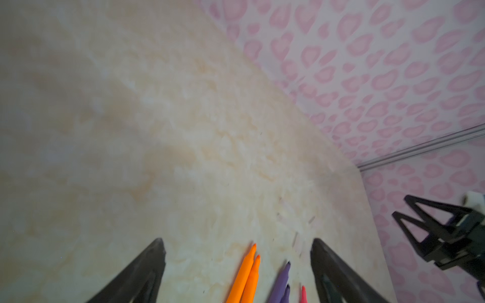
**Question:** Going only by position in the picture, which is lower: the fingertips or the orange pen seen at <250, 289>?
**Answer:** the orange pen seen at <250, 289>

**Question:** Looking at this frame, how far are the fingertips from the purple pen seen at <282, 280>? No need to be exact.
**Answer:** 10 inches

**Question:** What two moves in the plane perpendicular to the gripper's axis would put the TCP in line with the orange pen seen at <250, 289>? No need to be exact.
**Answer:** 1 inch right; 7 inches down

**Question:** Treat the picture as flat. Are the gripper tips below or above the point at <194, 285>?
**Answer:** above

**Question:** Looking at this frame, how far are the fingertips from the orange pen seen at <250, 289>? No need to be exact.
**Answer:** 8 inches

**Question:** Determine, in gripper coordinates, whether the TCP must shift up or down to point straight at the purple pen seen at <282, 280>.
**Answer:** down

